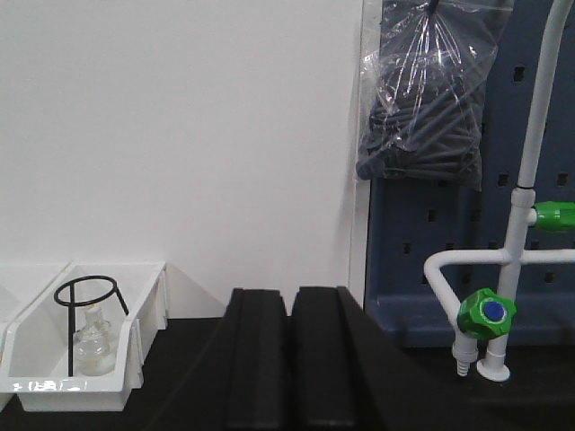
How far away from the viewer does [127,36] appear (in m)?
0.648

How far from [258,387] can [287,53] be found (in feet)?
2.095

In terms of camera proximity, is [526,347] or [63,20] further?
[526,347]

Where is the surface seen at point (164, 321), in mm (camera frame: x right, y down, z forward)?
(-209, 202, 754)

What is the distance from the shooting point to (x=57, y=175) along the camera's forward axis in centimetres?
70.6

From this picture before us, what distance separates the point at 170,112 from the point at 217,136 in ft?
0.260

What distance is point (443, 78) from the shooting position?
618 mm

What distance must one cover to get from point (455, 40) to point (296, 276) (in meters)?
0.441

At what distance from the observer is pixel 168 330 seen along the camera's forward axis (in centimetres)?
75.7

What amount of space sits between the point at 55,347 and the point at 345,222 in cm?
48.4

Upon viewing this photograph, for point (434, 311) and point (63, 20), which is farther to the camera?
point (434, 311)

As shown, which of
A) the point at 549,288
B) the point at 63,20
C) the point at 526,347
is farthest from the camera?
the point at 549,288

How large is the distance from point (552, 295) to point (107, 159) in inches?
30.06

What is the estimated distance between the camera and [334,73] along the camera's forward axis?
0.675 meters

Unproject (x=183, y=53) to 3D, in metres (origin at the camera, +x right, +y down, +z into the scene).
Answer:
(-0.155, -0.219, 0.658)

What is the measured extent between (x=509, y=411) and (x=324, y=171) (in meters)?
0.424

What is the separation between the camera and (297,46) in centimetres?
66.1

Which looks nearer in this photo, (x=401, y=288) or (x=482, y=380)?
(x=482, y=380)

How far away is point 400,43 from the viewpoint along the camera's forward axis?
0.628 m

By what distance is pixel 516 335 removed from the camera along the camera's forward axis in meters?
0.690

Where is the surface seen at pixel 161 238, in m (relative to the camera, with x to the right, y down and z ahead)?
(-0.213, 0.061, 0.745)

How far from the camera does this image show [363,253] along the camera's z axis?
749mm

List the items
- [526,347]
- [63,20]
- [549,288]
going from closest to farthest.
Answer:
[63,20]
[526,347]
[549,288]
